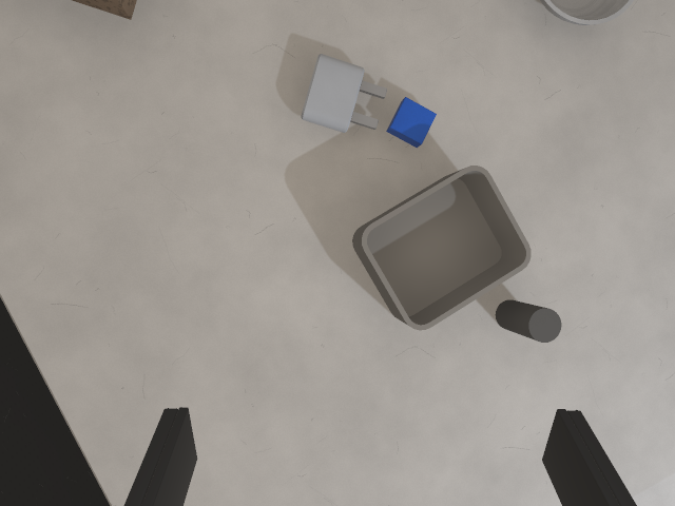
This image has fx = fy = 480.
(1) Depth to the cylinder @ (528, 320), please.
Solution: 12.0 inches
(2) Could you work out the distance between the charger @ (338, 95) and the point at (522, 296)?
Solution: 7.6 inches
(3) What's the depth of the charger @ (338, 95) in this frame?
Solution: 12.6 inches
